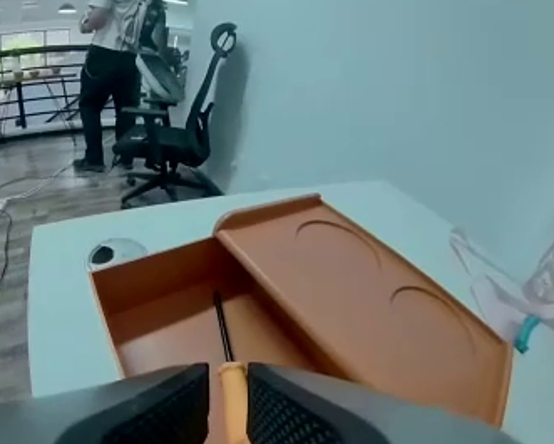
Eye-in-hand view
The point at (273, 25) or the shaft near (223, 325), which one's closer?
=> The shaft near (223, 325)
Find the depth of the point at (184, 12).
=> 3449 millimetres
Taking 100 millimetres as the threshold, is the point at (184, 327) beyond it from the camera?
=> Yes
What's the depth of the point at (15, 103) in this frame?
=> 1829 millimetres
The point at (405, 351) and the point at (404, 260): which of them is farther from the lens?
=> The point at (404, 260)
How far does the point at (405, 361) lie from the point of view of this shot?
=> 147 millimetres
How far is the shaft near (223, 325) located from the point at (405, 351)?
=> 142 millimetres
